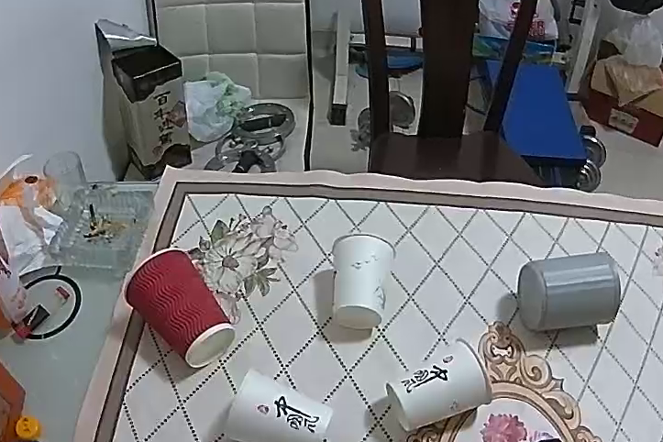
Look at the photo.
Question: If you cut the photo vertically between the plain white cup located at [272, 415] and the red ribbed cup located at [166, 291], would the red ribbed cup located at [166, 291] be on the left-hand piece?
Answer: Yes

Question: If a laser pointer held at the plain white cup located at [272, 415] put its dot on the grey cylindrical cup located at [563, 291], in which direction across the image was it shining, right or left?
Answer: Right

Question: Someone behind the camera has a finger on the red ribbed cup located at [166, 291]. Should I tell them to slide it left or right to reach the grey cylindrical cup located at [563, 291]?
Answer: Right

